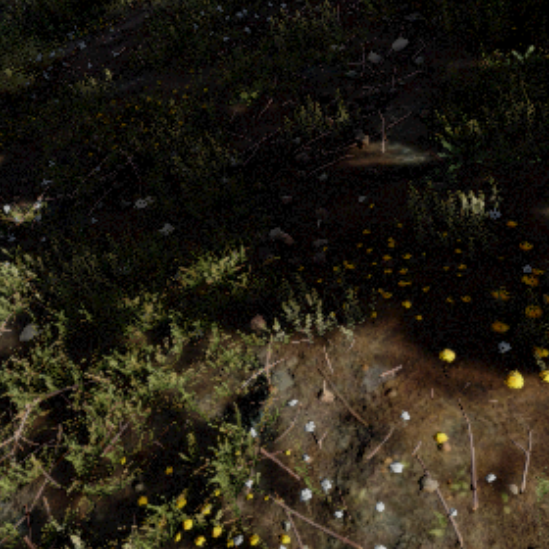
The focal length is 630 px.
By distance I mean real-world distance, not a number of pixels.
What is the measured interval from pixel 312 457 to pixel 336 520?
0.77ft

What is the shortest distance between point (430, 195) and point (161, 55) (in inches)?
111

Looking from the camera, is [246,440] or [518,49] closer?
[246,440]

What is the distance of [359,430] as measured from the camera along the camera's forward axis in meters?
2.37

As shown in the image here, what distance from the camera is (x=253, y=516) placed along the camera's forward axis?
223 centimetres

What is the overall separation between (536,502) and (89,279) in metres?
2.33

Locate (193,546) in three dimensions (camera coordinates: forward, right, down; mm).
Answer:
(2196, -300, 949)

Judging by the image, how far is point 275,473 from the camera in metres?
2.31

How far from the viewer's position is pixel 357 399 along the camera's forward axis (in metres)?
2.46

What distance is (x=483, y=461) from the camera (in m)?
2.23

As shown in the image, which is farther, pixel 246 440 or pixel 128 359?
pixel 128 359

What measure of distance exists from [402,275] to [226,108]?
2.14m

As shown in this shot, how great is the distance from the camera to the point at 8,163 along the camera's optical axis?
4.35 meters

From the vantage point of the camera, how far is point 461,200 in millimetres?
2999

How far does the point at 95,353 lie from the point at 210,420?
698mm

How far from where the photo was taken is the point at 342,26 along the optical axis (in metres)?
4.86

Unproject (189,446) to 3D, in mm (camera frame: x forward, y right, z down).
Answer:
(2451, -350, 671)

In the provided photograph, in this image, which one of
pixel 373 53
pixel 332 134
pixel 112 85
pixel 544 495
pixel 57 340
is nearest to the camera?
pixel 544 495

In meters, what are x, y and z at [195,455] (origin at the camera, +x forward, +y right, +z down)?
(2.35, -0.31, 0.68)

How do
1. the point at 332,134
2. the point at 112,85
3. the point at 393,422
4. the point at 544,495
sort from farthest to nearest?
the point at 112,85
the point at 332,134
the point at 393,422
the point at 544,495

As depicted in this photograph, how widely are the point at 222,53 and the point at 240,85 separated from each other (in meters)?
0.79

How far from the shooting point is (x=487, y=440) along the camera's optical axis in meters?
2.28

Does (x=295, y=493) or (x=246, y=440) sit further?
(x=246, y=440)
